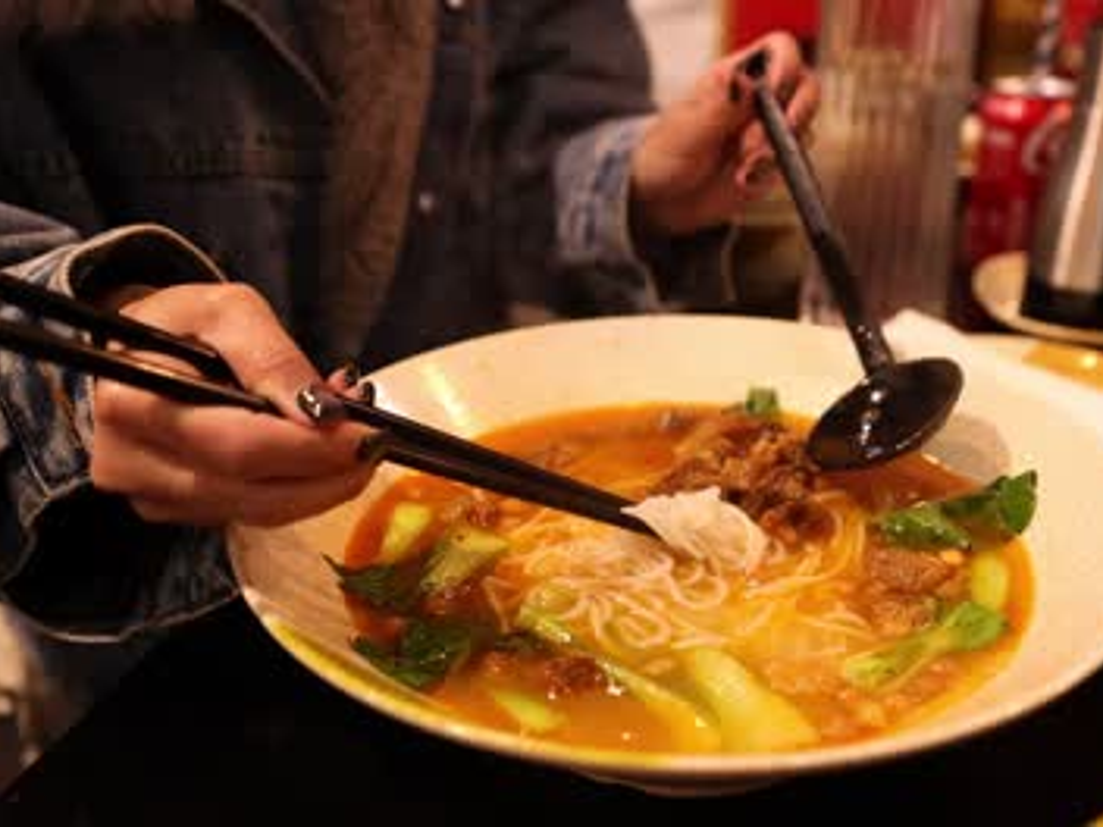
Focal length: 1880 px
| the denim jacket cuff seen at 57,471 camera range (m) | 0.573 |
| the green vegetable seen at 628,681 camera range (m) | 0.561 |
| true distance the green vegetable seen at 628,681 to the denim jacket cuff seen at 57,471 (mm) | 185 |
